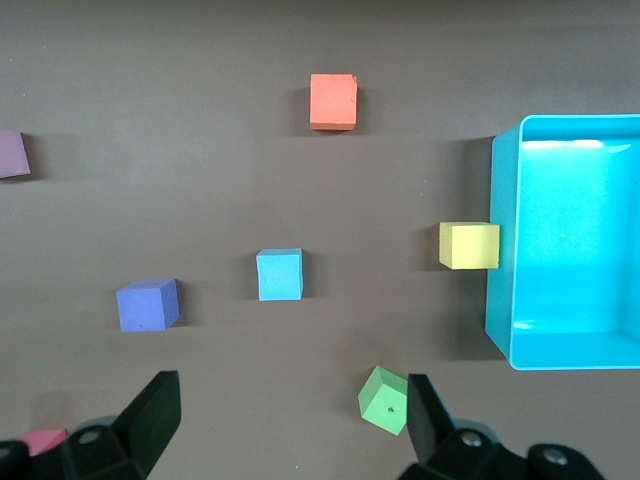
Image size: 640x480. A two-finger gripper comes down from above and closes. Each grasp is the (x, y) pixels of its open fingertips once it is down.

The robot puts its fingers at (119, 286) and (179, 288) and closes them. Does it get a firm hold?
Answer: Yes

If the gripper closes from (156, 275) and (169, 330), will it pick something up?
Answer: Yes

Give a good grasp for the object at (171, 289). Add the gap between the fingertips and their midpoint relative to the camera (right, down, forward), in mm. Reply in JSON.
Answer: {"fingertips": [[150, 273], [153, 332]], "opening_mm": 88, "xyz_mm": [-248, 90, 562]}

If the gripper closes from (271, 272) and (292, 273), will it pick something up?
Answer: No

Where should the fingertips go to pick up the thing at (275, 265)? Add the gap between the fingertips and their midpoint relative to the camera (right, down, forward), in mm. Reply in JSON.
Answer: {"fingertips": [[254, 273], [309, 272]], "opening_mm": 79, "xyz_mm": [-58, 45, 556]}

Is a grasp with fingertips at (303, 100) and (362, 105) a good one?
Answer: Yes

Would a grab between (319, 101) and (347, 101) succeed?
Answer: No

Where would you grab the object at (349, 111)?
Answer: [[304, 104], [361, 104]]

